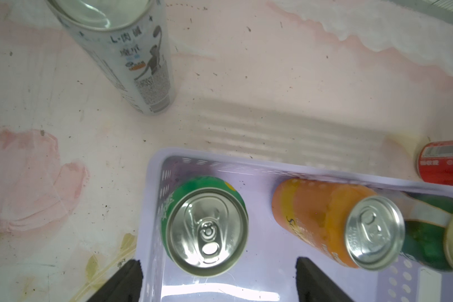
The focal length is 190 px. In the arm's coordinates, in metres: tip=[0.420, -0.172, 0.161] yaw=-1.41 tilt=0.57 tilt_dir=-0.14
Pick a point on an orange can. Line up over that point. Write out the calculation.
Orange can: pixel (311, 205)
Going straight down, the gripper lands at: (210, 248)
Gap right in the picture ≈ 0.098 m
Gap up in the picture ≈ 0.019 m
Picture right, in the arm's axes = (cos(yaw), sin(yaw)) = (cos(-1.41), sin(-1.41)) = (0.160, -0.987)
Picture up, in the arm's axes = (-sin(yaw), cos(yaw)) = (0.987, 0.160)
Move = gap right · picture right + gap up · picture up = 0.098 · (0.160, -0.987) + 0.019 · (0.987, 0.160) = (0.034, -0.094) m
Goal = tip + move = (0.420, -0.172) + (0.034, -0.094) = (0.454, -0.266) m
Length of the move = √(0.034² + (-0.094)²) = 0.100 m
Already lined up (within 0.02 m)? 0.100 ≥ 0.02, so no
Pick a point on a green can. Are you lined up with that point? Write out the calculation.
Green can: pixel (204, 219)
Going straight down, the gripper lands at: (210, 248)
Gap right in the picture ≈ -0.004 m
Gap up in the picture ≈ 0.018 m
Picture right, in the arm's axes = (cos(yaw), sin(yaw)) = (cos(-1.41), sin(-1.41)) = (0.160, -0.987)
Picture up, in the arm's axes = (-sin(yaw), cos(yaw)) = (0.987, 0.160)
Move = gap right · picture right + gap up · picture up = -0.004 · (0.160, -0.987) + 0.018 · (0.987, 0.160) = (0.017, 0.007) m
Goal = tip + move = (0.420, -0.172) + (0.017, 0.007) = (0.437, -0.165) m
Length of the move = √(0.017² + 0.007²) = 0.018 m
Lined up (within 0.02 m)? 0.018 < 0.02, so yes
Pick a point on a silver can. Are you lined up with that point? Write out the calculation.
Silver can: pixel (375, 230)
Going straight down, the gripper lands at: (210, 248)
Gap right in the picture ≈ 0.129 m
Gap up in the picture ≈ 0.004 m
Picture right, in the arm's axes = (cos(yaw), sin(yaw)) = (cos(-1.41), sin(-1.41)) = (0.160, -0.987)
Picture up, in the arm's axes = (-sin(yaw), cos(yaw)) = (0.987, 0.160)
Move = gap right · picture right + gap up · picture up = 0.129 · (0.160, -0.987) + 0.004 · (0.987, 0.160) = (0.025, -0.127) m
Goal = tip + move = (0.420, -0.172) + (0.025, -0.127) = (0.445, -0.299) m
Length of the move = √(0.025² + (-0.127)²) = 0.129 m
Lined up (within 0.02 m)? 0.129 ≥ 0.02, so no
